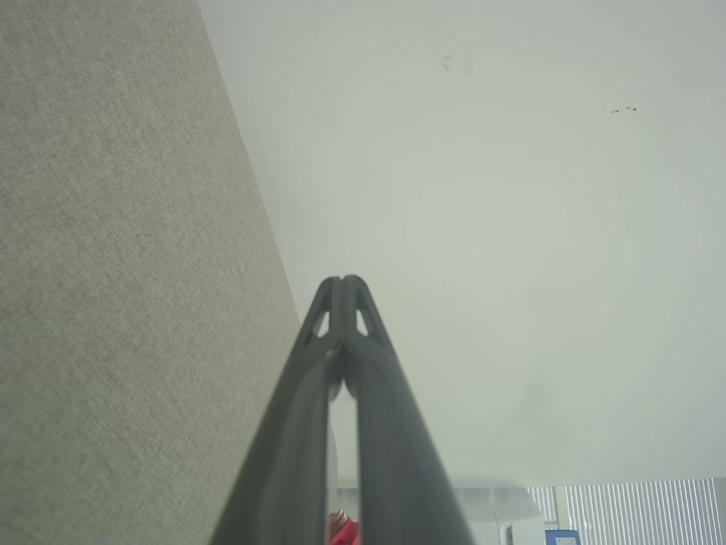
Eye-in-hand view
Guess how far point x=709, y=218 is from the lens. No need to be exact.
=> 25 inches
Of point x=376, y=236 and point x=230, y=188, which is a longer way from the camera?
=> point x=376, y=236
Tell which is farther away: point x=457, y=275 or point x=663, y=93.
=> point x=457, y=275
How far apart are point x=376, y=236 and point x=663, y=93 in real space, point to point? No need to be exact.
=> 19 inches
